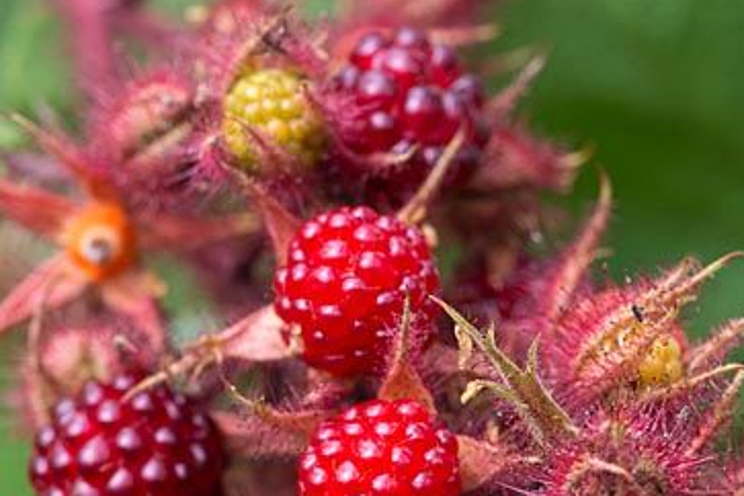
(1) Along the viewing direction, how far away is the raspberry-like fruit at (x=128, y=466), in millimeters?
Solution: 160 mm.
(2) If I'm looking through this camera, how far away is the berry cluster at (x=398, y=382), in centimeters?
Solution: 15.6 cm.
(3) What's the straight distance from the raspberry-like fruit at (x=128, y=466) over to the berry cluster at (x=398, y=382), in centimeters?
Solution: 1.7 cm.
